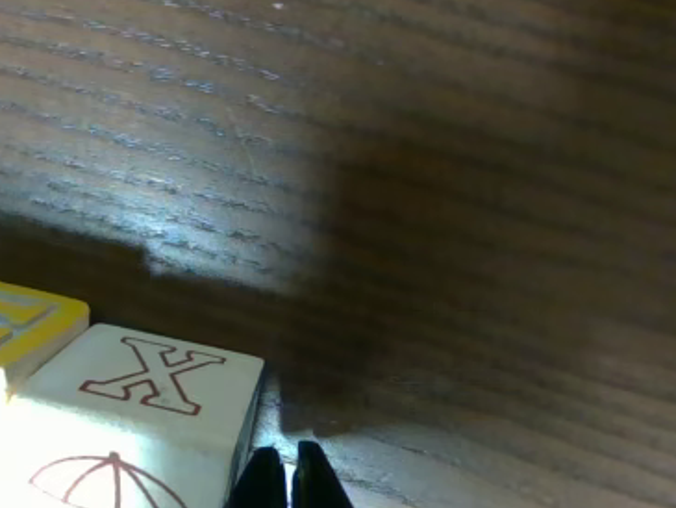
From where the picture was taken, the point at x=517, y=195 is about 95 mm away.
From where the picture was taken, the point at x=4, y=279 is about 99 mm away.
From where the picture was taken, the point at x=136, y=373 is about 86 mm away.
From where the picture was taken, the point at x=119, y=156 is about 94 mm away.
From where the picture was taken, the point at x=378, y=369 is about 101 mm away.
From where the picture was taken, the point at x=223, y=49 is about 91 mm away.
